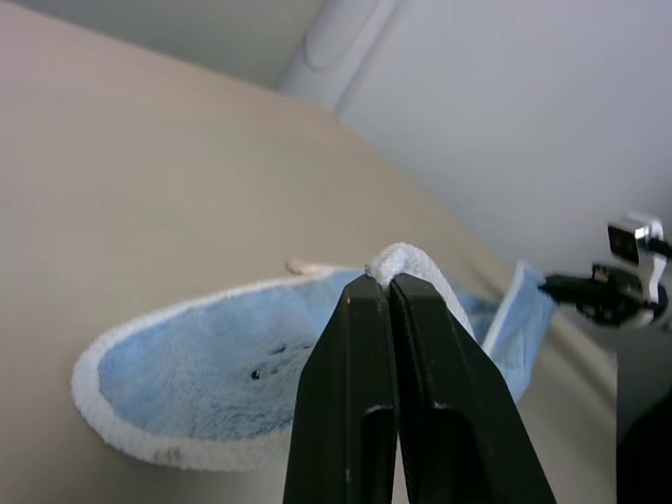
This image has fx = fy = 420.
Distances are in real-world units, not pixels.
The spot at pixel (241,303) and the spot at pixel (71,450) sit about 11.5cm from each other.
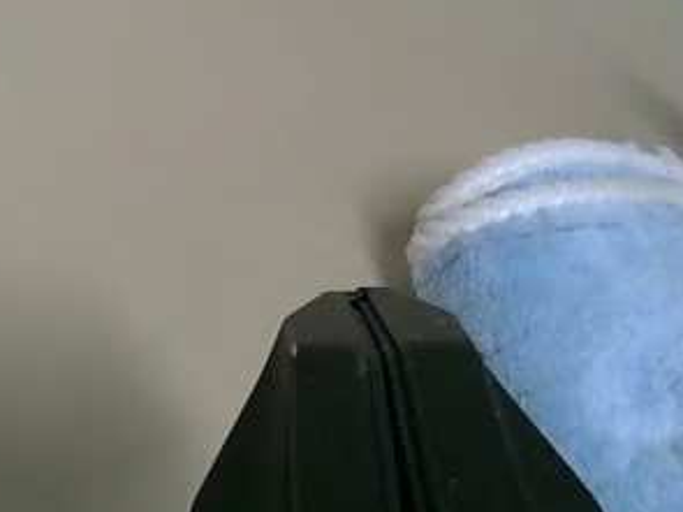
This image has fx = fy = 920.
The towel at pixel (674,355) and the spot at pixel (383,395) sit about 14.0cm from each other.
